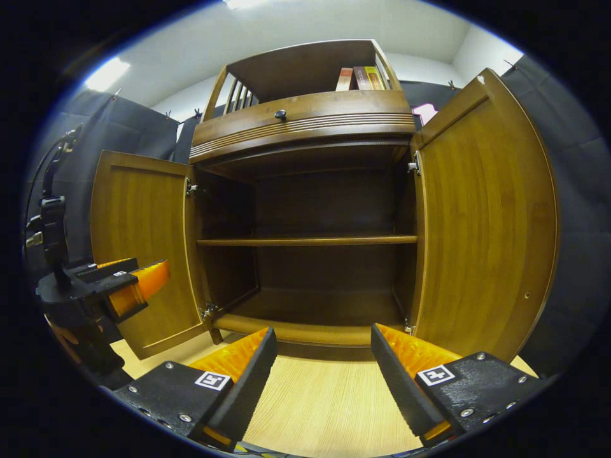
Identify whichever of the spot at [430, 224] and the spot at [359, 166] lies farther from the camera. the spot at [359, 166]
Work out how far the spot at [201, 217] is from the camera's viewpoint. Give it in inches. 20.8 inches
Of the spot at [321, 210] and the spot at [407, 284], which one is farther from the camera? the spot at [321, 210]
The spot at [480, 252] nearer to the lens than the spot at [146, 171]? yes
how far is the spot at [359, 166] from the spot at [407, 284] in real life
Give it in inches. 16.9 inches
